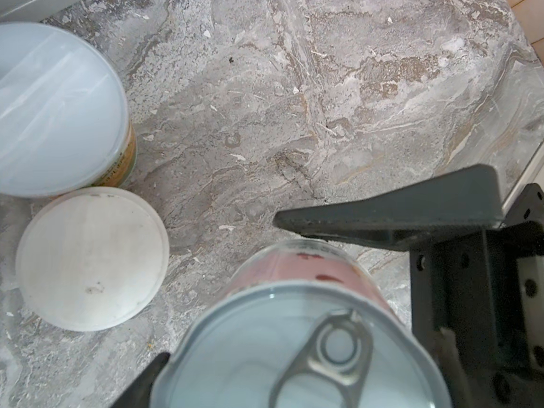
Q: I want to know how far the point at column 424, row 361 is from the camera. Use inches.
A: 3.0in
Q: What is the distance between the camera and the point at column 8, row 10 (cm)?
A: 20.5cm
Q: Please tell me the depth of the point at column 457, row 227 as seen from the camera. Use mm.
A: 109mm
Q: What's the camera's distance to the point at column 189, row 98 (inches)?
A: 10.2in
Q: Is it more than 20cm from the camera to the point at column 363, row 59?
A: yes
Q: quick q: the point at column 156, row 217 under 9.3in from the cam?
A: yes
